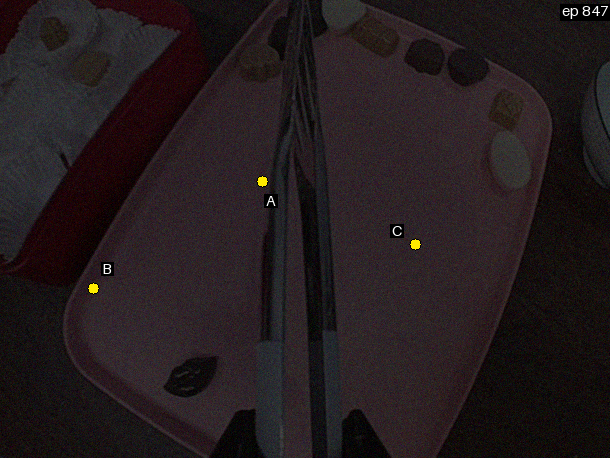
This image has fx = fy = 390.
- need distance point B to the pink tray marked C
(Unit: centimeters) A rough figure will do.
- approx 19 cm
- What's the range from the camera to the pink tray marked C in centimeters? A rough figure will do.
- It's 22 cm away.
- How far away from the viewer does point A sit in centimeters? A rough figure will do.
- That's 23 cm.
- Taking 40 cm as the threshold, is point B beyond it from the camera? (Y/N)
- N
